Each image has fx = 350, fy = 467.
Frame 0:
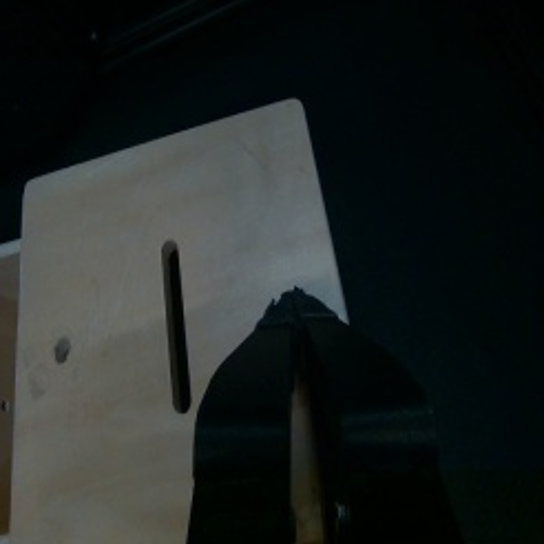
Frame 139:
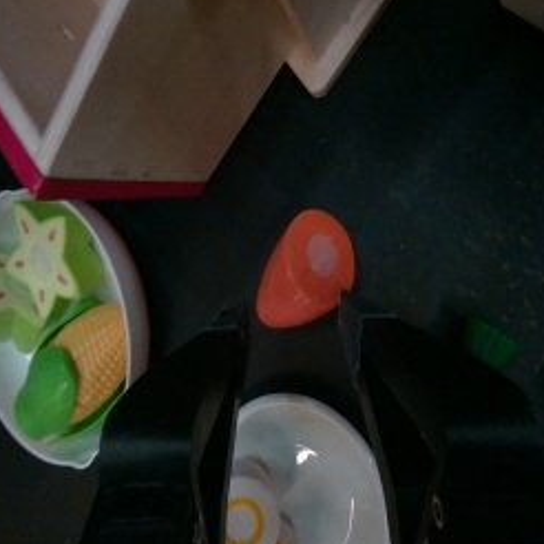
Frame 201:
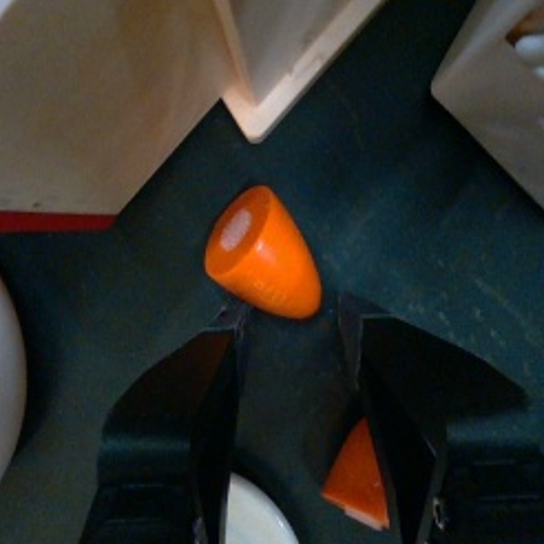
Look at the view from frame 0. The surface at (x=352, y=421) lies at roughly seven centimetres from the camera.
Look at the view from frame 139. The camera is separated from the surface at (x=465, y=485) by seven centimetres.
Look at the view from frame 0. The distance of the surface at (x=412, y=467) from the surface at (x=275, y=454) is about three centimetres.
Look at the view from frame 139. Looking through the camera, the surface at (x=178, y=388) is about eight centimetres away.
